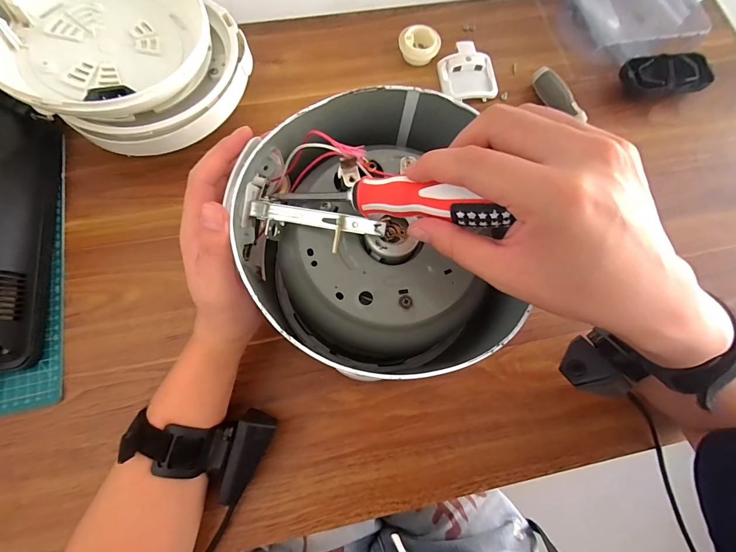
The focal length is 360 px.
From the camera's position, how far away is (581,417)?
35.0 centimetres

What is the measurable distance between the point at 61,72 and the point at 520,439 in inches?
22.50

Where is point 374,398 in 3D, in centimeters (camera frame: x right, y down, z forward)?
(0.6, 12.0, 34.8)

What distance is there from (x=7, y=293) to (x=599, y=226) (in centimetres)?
49.1

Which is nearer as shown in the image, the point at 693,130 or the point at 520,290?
the point at 520,290

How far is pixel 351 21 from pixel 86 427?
0.575m

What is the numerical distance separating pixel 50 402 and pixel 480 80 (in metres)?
0.599

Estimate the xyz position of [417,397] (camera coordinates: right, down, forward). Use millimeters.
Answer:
(48, 118, 347)

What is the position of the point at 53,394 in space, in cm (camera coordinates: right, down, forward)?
(-30.0, 11.3, 34.1)

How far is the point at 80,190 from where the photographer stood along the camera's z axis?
0.403m

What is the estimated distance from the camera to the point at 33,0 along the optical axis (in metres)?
0.367

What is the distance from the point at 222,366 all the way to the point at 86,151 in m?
0.337

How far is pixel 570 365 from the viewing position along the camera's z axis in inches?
10.10

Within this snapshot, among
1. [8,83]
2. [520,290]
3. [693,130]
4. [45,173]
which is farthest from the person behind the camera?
[693,130]

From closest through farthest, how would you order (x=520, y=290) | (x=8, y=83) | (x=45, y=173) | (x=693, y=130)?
(x=520, y=290) → (x=8, y=83) → (x=45, y=173) → (x=693, y=130)

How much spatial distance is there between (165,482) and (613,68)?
68.7 centimetres

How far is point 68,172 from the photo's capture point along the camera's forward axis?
40.7 centimetres

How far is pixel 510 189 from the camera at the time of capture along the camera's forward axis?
16.2 centimetres

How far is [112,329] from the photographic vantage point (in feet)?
1.181

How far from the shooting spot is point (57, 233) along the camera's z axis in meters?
0.385

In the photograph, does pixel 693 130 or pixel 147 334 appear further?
pixel 693 130

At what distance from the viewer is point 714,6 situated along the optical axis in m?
0.564

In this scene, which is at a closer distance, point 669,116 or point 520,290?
point 520,290
